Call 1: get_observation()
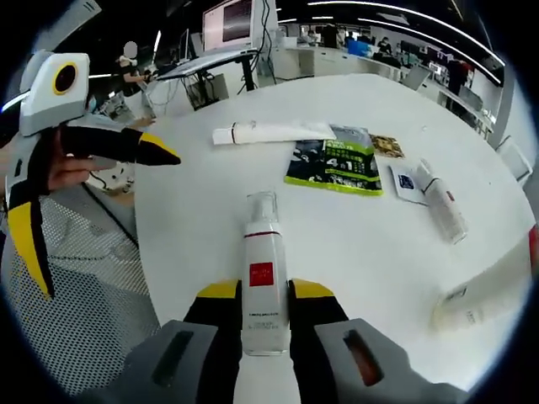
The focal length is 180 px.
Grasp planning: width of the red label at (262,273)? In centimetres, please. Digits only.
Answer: 1.5
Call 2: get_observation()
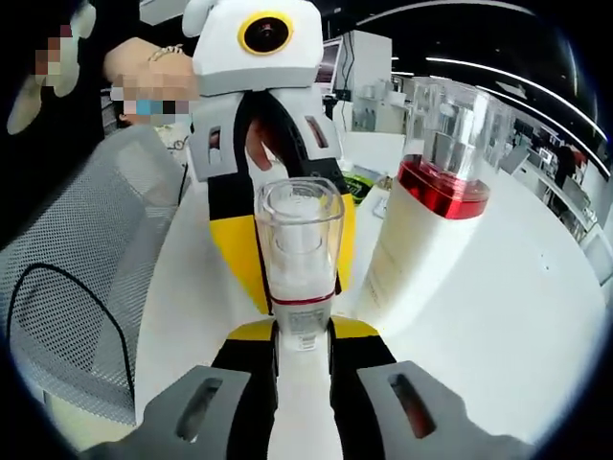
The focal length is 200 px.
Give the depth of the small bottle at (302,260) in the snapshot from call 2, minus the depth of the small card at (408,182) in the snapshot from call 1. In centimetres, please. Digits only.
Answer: -11.3
